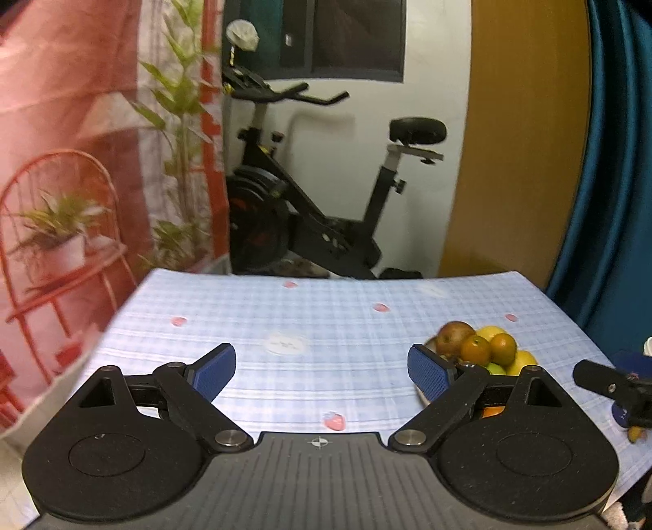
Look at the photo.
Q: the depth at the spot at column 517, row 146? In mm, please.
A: 548
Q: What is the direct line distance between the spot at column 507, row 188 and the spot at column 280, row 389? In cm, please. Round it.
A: 64
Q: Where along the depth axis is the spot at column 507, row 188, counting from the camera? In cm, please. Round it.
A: 60
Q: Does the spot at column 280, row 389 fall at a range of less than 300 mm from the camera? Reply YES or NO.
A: NO
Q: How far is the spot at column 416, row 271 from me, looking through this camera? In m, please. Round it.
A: 1.45
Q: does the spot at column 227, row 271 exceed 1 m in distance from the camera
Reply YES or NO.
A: YES
